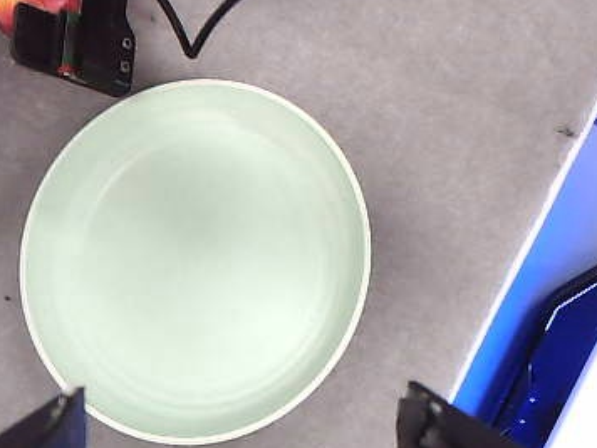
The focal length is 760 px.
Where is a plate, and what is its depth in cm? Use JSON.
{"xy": [195, 255], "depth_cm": 43.3}
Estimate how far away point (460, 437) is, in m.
0.107
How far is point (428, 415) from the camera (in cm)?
11.6
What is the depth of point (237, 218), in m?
0.430
